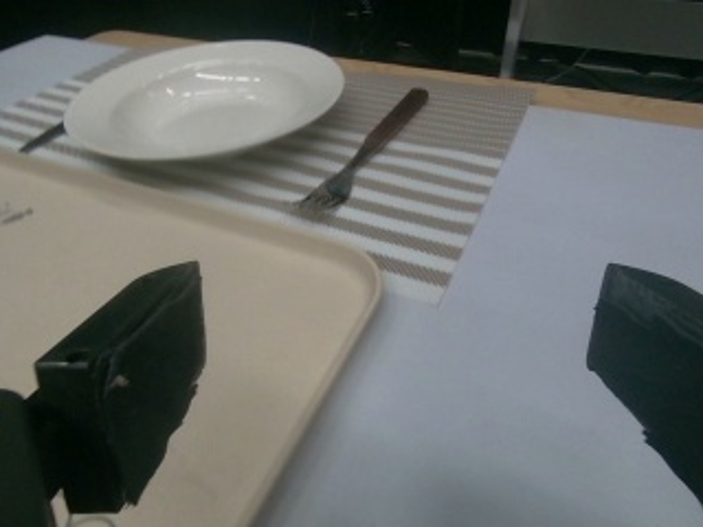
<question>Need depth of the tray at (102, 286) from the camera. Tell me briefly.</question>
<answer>The z-distance from the camera to the tray at (102, 286) is 10.3 in.</answer>
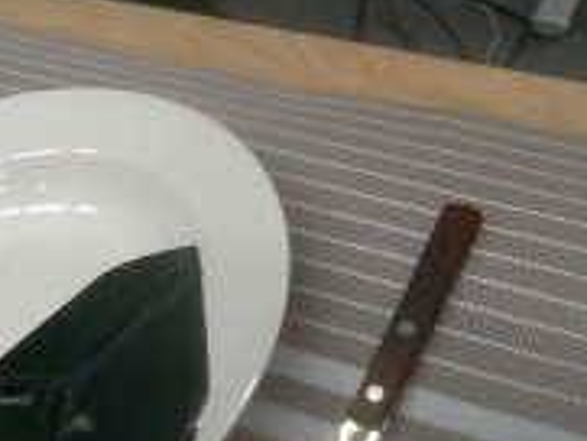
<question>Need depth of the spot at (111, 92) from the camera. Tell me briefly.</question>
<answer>The z-distance from the camera to the spot at (111, 92) is 12.4 in.</answer>
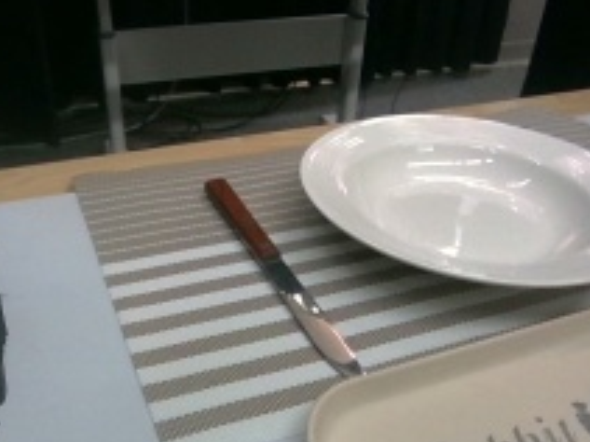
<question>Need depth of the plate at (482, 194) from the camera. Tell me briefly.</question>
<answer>The z-distance from the camera to the plate at (482, 194) is 17.0 in.</answer>
